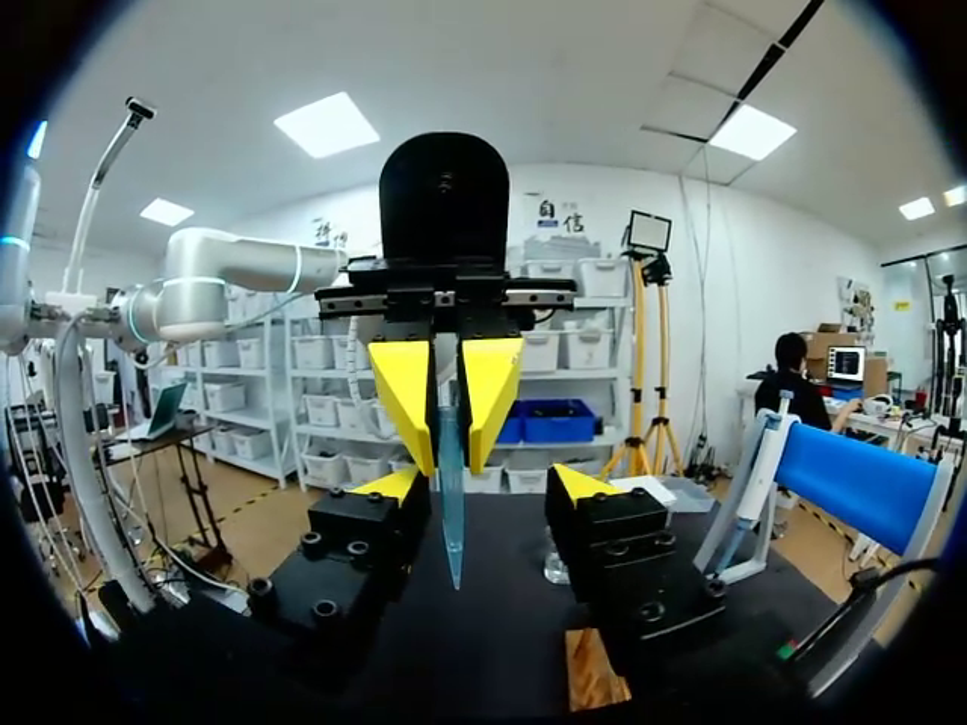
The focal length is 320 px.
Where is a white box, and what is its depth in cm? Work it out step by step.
Pixel: (585, 346)
Edge pixels: (586, 368), (588, 327)
Apparent span = sqrt((588 - 586)^2 + (368 - 327)^2) = 41 px
Real span ≈ 23.8 cm
Depth = focal length * real span / apparent span = 320 * 23.8 / 41 = 185.8 cm
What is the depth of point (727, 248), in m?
2.155
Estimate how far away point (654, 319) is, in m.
2.187
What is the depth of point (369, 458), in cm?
203.1
